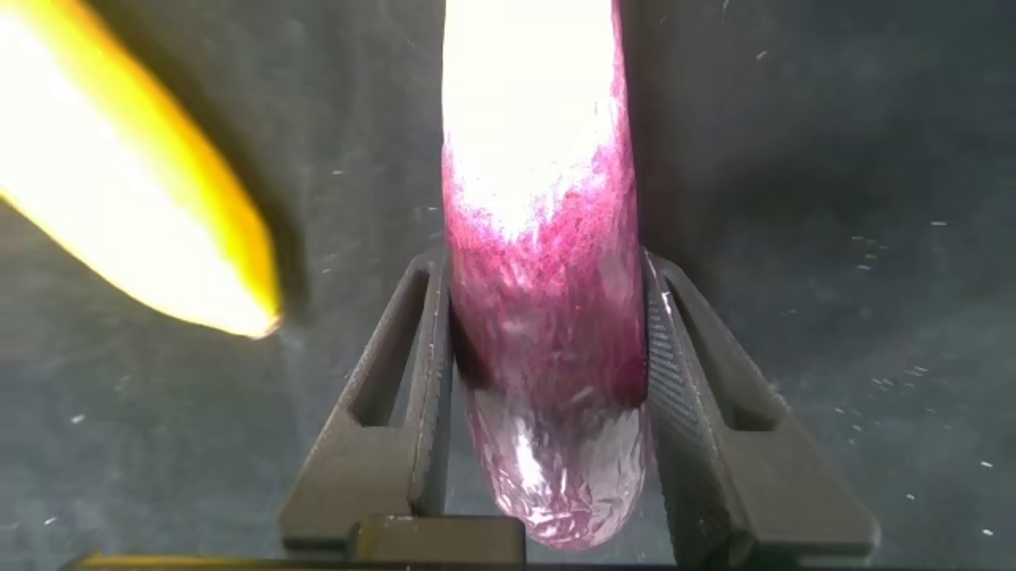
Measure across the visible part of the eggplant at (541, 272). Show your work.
True size ≈ 3.7 cm
Opposite edges: (451, 278), (640, 266)
Apparent size = √((640 - 451)² + (278 - 266)²) = 189 px
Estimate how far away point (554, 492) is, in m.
0.112
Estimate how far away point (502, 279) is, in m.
0.096
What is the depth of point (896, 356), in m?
0.147
